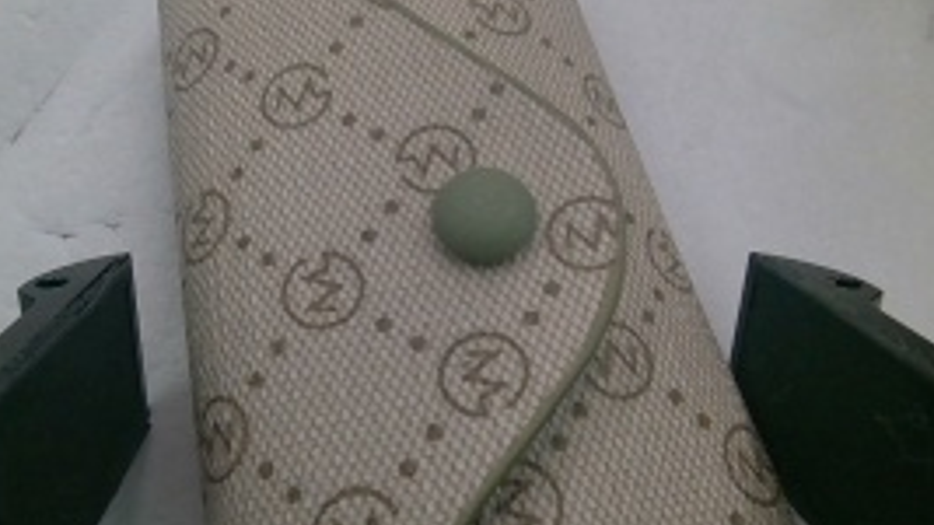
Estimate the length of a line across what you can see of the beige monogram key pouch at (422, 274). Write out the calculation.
Real span ≈ 5.6 cm
Edge pixels: (186, 303), (672, 244)
Apparent span = sqrt((672 - 186)^2 + (303 - 244)^2) = 490 px
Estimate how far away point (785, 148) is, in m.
0.122
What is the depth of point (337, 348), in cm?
7.4
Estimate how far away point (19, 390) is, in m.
0.064
